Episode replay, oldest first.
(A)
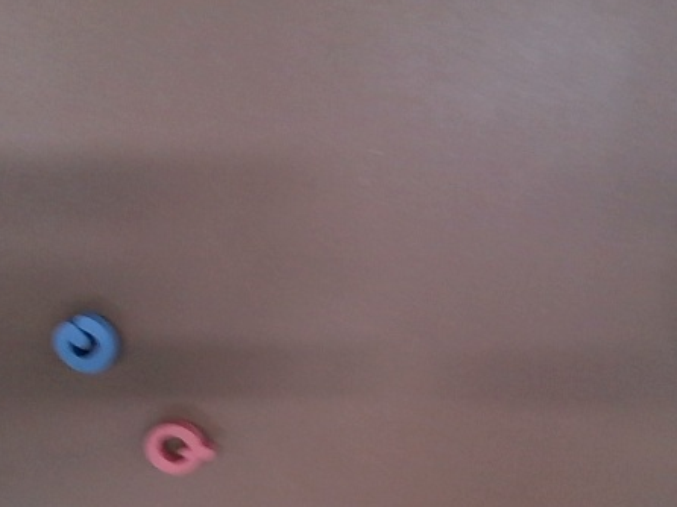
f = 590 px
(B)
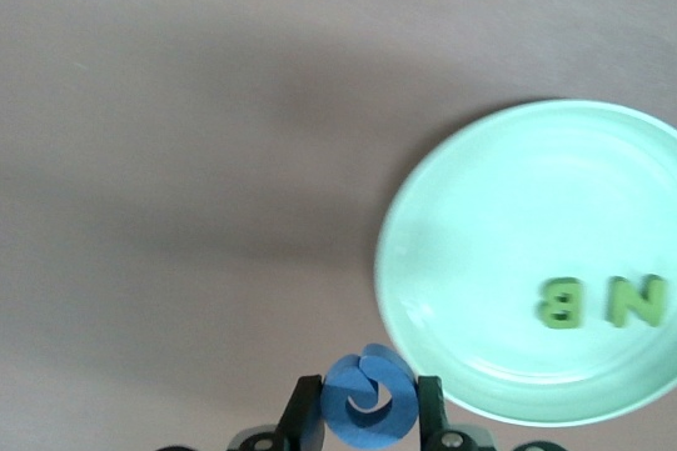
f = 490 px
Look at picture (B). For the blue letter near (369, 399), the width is 3.1 centimeters.
